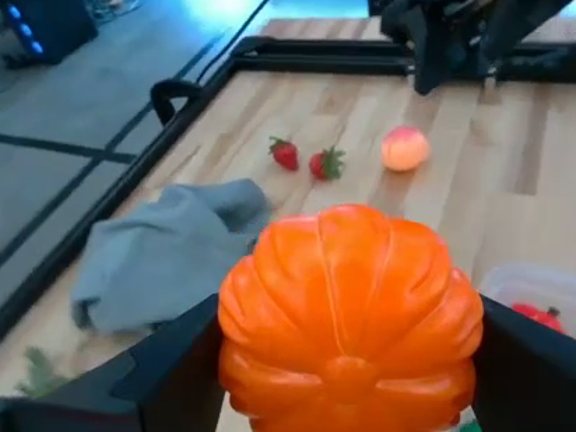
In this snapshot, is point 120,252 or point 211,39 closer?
point 120,252

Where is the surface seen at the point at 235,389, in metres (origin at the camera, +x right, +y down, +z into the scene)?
(-0.010, 0.032, 0.082)

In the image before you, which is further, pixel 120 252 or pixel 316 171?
pixel 316 171

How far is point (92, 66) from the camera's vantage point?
3096mm

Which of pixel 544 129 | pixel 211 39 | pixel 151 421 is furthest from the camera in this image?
pixel 211 39

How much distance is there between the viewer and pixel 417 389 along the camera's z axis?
0.078 metres

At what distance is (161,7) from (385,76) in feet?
11.210

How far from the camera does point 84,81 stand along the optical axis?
9.732 feet

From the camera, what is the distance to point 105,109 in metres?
2.638

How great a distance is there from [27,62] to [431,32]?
145.91 inches

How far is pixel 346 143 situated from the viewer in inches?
23.50

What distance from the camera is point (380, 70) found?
68.9 cm

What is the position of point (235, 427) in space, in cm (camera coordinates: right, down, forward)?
(-4.3, 17.6, 37.0)

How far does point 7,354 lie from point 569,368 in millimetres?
545

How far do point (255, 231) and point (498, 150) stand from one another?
0.982ft

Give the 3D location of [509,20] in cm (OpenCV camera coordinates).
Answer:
(13.8, -12.2, 28.2)

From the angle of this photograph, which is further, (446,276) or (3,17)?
(3,17)

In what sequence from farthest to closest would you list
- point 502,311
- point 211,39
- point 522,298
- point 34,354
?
point 211,39 > point 34,354 > point 522,298 > point 502,311

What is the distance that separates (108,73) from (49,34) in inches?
23.95

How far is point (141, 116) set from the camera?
249.6cm

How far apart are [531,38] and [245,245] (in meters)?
0.516

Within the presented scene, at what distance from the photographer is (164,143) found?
0.673 metres

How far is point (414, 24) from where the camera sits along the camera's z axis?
1.240 feet
